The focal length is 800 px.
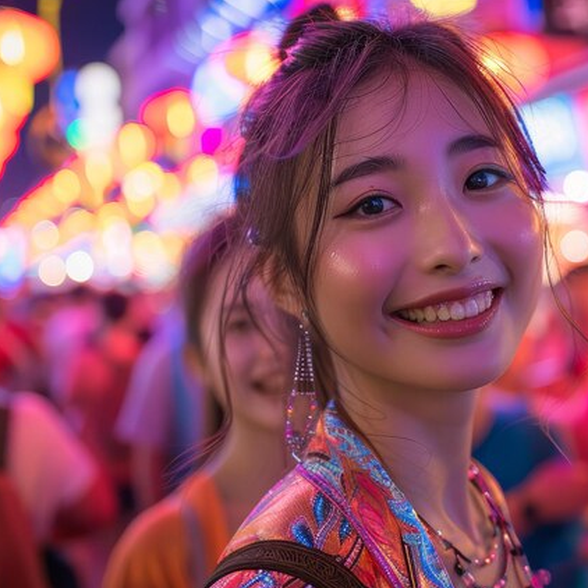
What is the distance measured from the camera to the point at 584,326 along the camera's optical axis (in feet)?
12.9

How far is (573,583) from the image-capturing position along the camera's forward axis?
252 centimetres

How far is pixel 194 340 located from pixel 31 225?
26692 millimetres

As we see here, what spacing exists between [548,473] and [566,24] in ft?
8.74

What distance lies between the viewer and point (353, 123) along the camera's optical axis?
102 centimetres

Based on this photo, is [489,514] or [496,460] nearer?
[489,514]

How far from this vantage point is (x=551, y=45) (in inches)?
167

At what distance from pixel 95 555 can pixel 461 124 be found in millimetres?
4824

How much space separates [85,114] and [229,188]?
10.5m

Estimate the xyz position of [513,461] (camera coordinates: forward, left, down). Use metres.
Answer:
(2.34, -0.65, 0.50)

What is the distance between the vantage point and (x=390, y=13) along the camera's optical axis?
1185mm

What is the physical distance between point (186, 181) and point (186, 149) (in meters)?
0.45

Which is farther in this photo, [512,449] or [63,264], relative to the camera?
[63,264]

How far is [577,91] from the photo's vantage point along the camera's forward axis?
14.2ft

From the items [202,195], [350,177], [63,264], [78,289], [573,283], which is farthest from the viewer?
[63,264]

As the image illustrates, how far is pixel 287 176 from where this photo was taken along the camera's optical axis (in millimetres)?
1053

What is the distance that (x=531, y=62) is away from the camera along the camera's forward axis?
4.23 meters

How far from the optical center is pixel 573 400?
3.60 meters

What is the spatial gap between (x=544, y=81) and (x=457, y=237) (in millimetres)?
3748

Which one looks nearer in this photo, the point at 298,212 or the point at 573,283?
the point at 298,212

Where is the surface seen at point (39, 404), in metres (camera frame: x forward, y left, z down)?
(2.64, 0.82, 0.36)

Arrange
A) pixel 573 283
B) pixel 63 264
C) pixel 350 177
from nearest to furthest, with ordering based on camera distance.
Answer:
pixel 350 177 < pixel 573 283 < pixel 63 264

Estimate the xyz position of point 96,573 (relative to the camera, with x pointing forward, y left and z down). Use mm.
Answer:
(4963, 1205, 1712)
